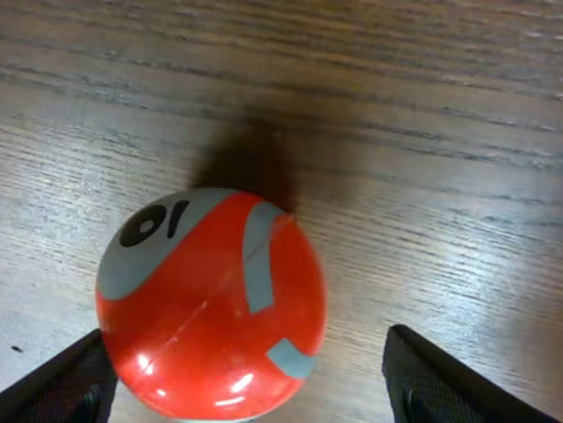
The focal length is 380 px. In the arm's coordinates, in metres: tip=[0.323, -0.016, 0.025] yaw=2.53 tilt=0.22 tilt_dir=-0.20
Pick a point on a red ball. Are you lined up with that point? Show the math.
Red ball: pixel (212, 295)
Spot straight below the gripper: (250, 347)
Offset right in the picture ≈ -0.007 m
Offset up in the picture ≈ 0.021 m
Picture right, in the arm's axes = (cos(yaw), sin(yaw)) = (cos(2.53), sin(2.53)) = (-0.819, 0.574)
Picture up, in the arm's axes = (-sin(yaw), cos(yaw)) = (-0.574, -0.819)
Move = offset right · picture right + offset up · picture up = -0.007 · (-0.819, 0.574) + 0.021 · (-0.574, -0.819) = (-0.006, -0.021) m
Goal = tip + move = (0.323, -0.016) + (-0.006, -0.021) = (0.317, -0.037) m
Length of the move = √((-0.006)² + (-0.021)²) = 0.022 m
Lined up (within 0.02 m)? 0.022 ≥ 0.02, so no
